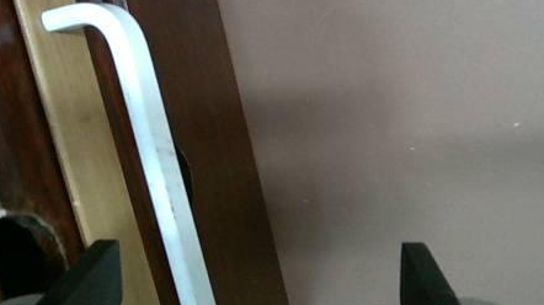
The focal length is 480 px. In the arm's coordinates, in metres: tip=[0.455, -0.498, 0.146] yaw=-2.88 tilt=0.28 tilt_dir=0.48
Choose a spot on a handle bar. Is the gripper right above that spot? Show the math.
Handle bar: at (159, 158)
Going straight down, the gripper lands at: (339, 147)
Gap right in the image ~ -0.040 m
Gap up in the image ~ 0.037 m (measured in the arm's xy plane; from this camera angle, the point appears below the landing spot)
Image right, in the arm's axes = (cos(yaw), sin(yaw)) = (cos(-2.88), sin(-2.88)) = (-0.966, -0.259)
Image up, in the arm's axes = (-sin(yaw), cos(yaw)) = (0.259, -0.966)
Move = gap right * image right + gap up * image up = -0.040 * (-0.966, -0.259) + 0.037 * (0.259, -0.966) = (0.048, -0.025) m
New position = tip + move = (0.455, -0.498) + (0.048, -0.025) = (0.503, -0.523) m
Distance to move = sqrt(0.048**2 + (-0.025)**2) = 0.054 m
Lined up (within 0.02 m)? 0.054 >= 0.02, so no
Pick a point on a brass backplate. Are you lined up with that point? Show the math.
Brass backplate: at (90, 181)
Going straight down, the gripper lands at: (339, 147)
Gap right in the image ~ -0.067 m
Gap up in the image ~ 0.026 m (measured in the arm's xy plane; from this camera angle, the point appears below the landing spot)
Image right, in the arm's axes = (cos(yaw), sin(yaw)) = (cos(-2.88), sin(-2.88)) = (-0.966, -0.259)
Image up, in the arm's axes = (-sin(yaw), cos(yaw)) = (0.259, -0.966)
Move = gap right * image right + gap up * image up = -0.067 * (-0.966, -0.259) + 0.026 * (0.259, -0.966) = (0.071, -0.008) m
New position = tip + move = (0.455, -0.498) + (0.071, -0.008) = (0.526, -0.506) m
Distance to move = sqrt(0.071**2 + (-0.008)**2) = 0.071 m
Lined up (within 0.02 m)? 0.071 >= 0.02, so no
